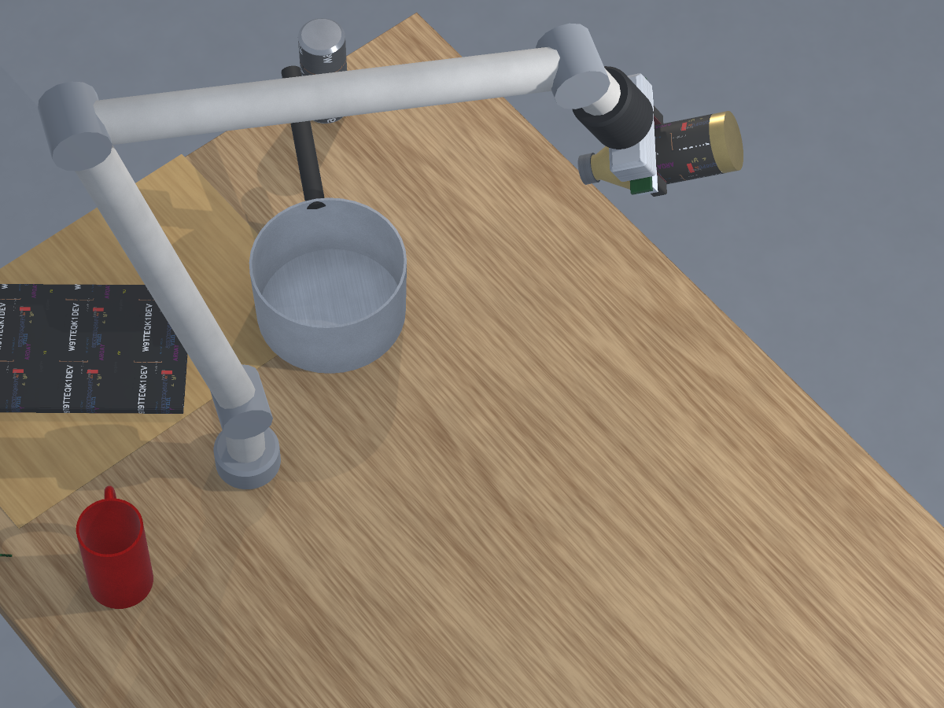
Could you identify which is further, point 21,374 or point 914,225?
point 914,225

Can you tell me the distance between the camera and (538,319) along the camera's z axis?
3123 millimetres

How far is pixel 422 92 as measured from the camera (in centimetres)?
252.6

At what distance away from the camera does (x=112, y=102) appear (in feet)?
8.070

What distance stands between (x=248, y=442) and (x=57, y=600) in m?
0.257

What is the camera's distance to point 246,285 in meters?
3.145

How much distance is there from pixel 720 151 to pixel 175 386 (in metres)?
0.695

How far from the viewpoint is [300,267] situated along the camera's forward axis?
3.154 m

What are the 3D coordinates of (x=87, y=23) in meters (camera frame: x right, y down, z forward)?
(-0.581, -0.499, 4.275)

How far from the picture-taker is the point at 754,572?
2.955 m

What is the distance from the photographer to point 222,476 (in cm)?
300.2

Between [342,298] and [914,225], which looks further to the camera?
[914,225]

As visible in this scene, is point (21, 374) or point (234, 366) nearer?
point (234, 366)

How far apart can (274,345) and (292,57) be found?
1.240 meters

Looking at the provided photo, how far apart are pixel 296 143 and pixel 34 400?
40.4cm

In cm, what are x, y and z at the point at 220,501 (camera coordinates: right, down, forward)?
(-26.7, 15.6, 299.8)

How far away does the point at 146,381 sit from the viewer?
3.066 metres
